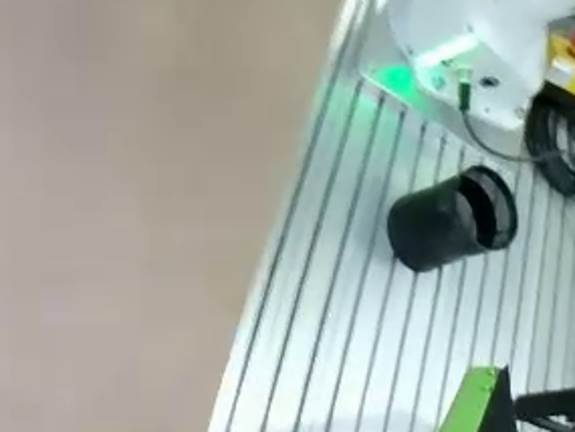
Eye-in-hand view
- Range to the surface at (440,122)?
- 635 millimeters
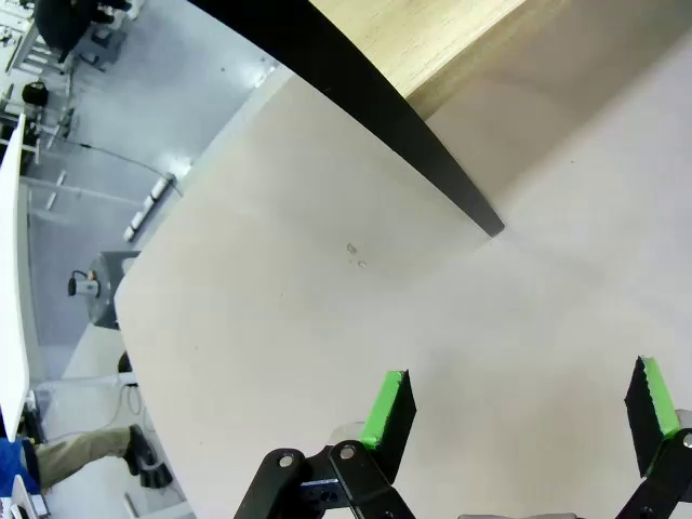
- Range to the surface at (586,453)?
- 195 millimeters
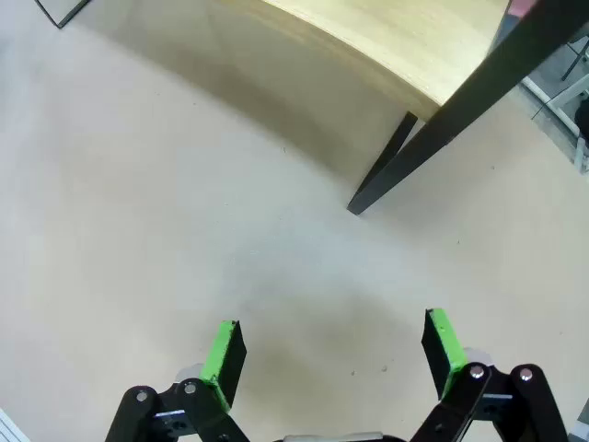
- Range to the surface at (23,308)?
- 233 millimeters
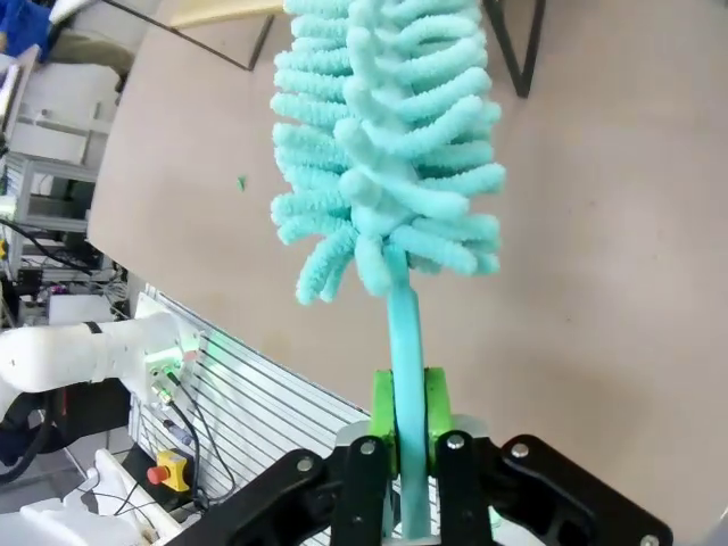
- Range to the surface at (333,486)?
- 98 millimeters
